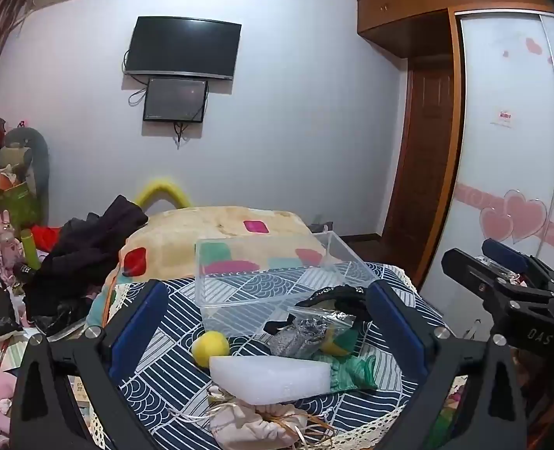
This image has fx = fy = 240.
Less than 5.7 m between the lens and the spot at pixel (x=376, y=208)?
yes
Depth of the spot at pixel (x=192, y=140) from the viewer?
1.45 m
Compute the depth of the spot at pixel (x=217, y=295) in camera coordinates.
0.37 m
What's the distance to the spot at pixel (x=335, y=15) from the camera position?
1.43 m
